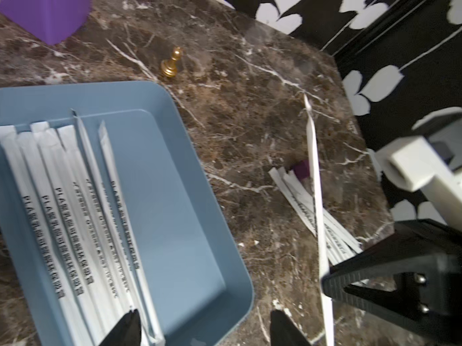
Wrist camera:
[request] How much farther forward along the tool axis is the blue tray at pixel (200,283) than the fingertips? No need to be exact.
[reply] About 5 in
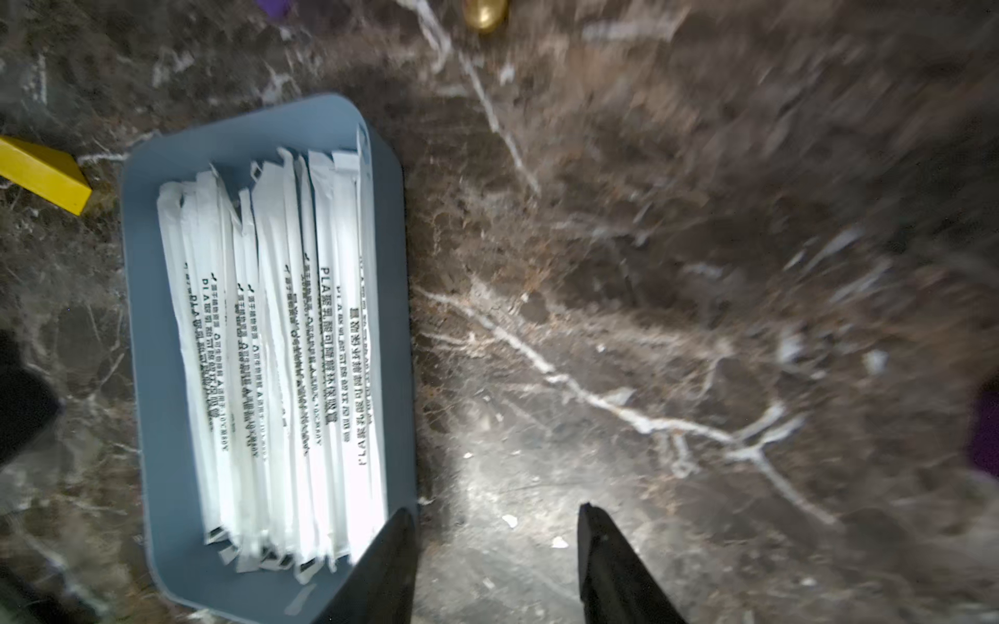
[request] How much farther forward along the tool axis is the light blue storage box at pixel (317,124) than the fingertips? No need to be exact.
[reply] About 6 in
